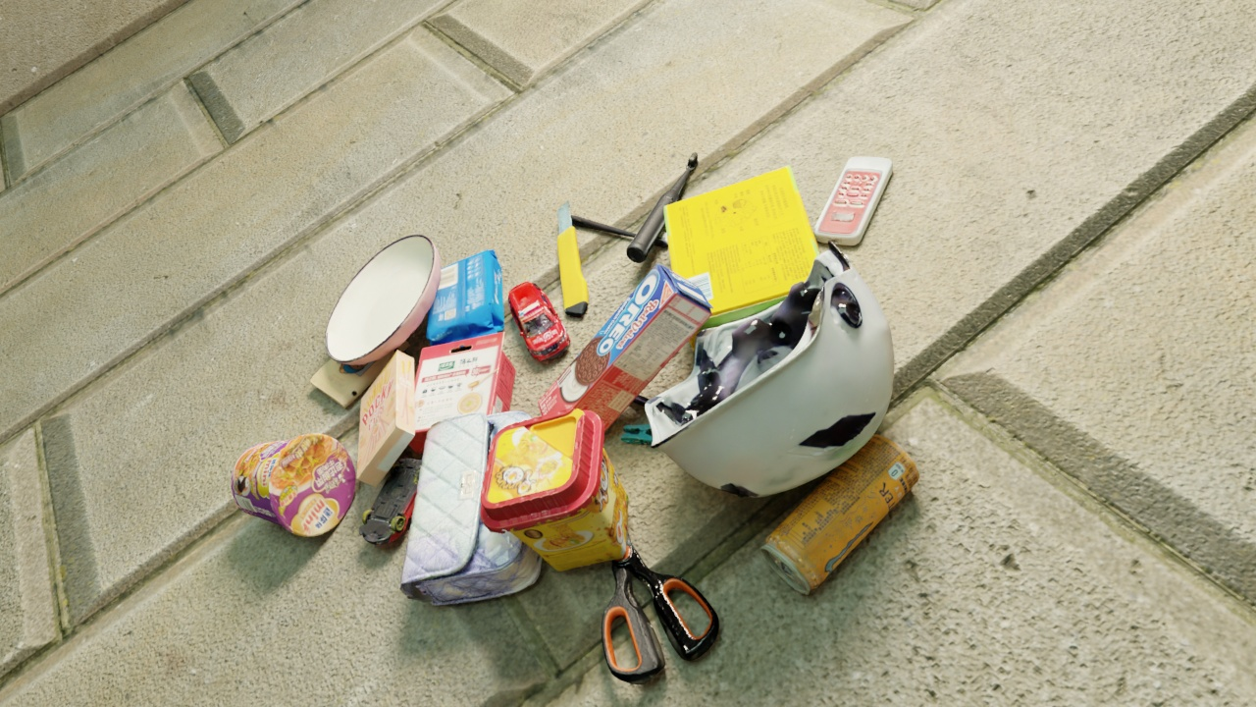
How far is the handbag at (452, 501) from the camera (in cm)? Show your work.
Opposite edges: (474, 413), (474, 601)
True size across the view ≈ 19.0 cm
Apparent size = 601 - 413 = 188 px
Focal length ≈ 900 px
Distance = focal length · true size / apparent size = 900 · 19.0 / 188 = 91.0 cm
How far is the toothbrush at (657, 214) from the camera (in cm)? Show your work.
Opposite edges: (697, 156), (629, 259)
True size across the view ≈ 15.5 cm
Apparent size = √((697 - 629)² + (259 - 156)²) = 123 px
Distance = focal length · true size / apparent size = 900 · 15.5 / 123 = 113.4 cm
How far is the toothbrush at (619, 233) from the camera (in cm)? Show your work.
Opposite edges: (572, 224), (664, 235)
True size across the view ≈ 11.9 cm
Apparent size = √((664 - 572)² + (235 - 224)²) = 93 px
Distance = focal length · true size / apparent size = 900 · 11.9 / 93 = 115.2 cm
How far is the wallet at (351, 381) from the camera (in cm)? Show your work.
Opposite edges: (389, 354), (345, 408)
True size across the view ≈ 9.0 cm
Apparent size = √((389 - 345)² + (408 - 354)²) = 70 px
Distance = focal length · true size / apparent size = 900 · 9.0 / 70 = 115.7 cm
